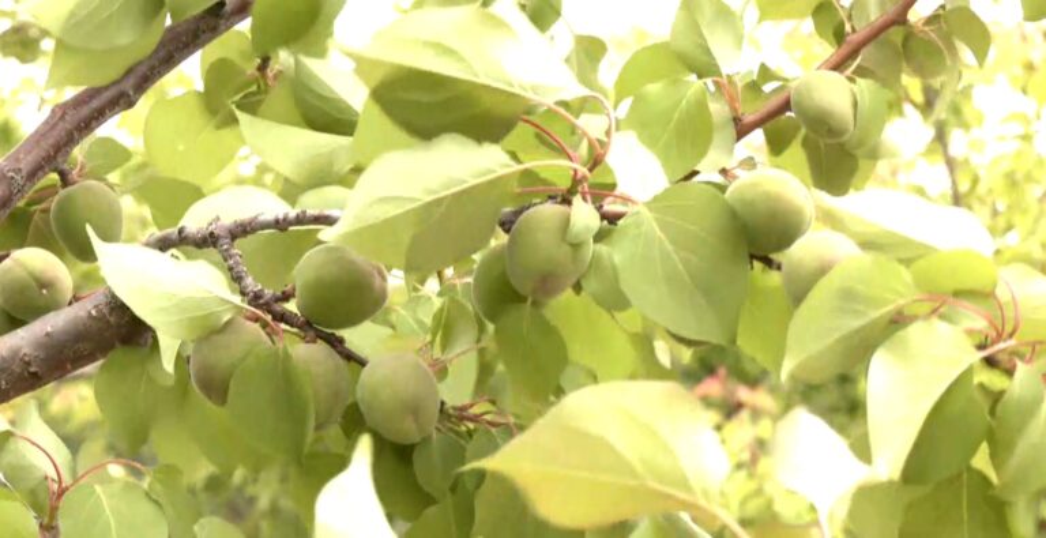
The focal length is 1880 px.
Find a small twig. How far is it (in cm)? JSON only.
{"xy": [270, 297], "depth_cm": 69.9}
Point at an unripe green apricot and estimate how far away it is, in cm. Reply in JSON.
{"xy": [545, 254], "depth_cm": 62.4}
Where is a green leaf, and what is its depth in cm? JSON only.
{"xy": [616, 455], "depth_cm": 46.5}
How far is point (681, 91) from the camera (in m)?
0.694
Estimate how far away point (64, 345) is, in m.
0.731
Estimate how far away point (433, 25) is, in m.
0.593
